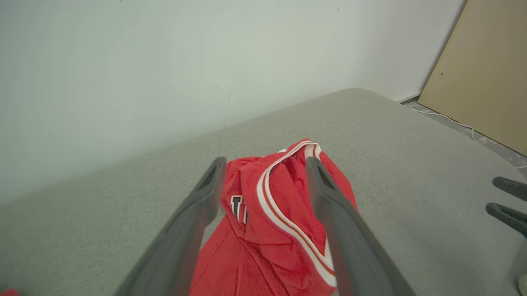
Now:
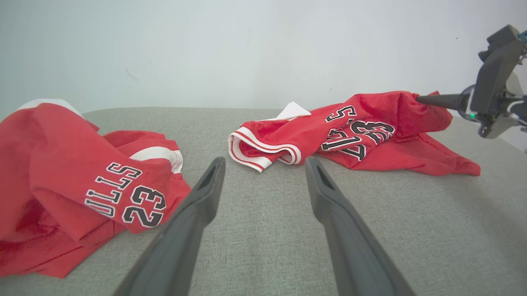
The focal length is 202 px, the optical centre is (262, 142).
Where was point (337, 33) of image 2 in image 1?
[216, 40]
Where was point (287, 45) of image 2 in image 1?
[163, 68]
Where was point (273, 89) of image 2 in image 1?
[168, 118]
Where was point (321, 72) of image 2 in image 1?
[216, 85]
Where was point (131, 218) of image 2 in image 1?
out of view
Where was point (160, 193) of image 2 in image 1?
out of view
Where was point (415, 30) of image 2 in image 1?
[297, 17]
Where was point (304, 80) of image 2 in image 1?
[200, 99]
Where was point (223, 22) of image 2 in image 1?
[63, 65]
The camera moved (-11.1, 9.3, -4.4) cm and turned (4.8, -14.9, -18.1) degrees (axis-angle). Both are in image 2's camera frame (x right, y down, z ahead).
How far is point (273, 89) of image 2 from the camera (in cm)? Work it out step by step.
Match in image 1: (168, 118)
Lens distortion: small
Without the rotation = (168, 118) rotated by (-4.8, 14.9, 18.1) degrees = (234, 118)
Parallax in x = 234 − 273 = -39 px
Pixels from centre = 234 − 262 = -28 px
Depth = (focal length × move right − pixels from centre × move ahead) ÷ parallax = (202 × (-11.1) − (-28) × (-4.4)) ÷ (-39) = (-2242.2 − 123.2) ÷ (-39) = -2365.4 ÷ (-39) = 60.7 cm
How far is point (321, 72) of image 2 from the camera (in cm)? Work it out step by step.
Match in image 1: (216, 85)
Lens distortion: small
Without the rotation = (216, 85) rotated by (-4.8, 14.9, 18.1) degrees = (285, 100)
Parallax in x = 285 − 321 = -36 px
Pixels from centre = 285 − 262 = 23 px
Depth = (focal length × move right − pixels from centre × move ahead) ÷ parallax = (202 × (-11.1) − 23 × (-4.4)) ÷ (-36) = (-2242.2 − (-101.2)) ÷ (-36) = -2141 ÷ (-36) = 59.5 cm
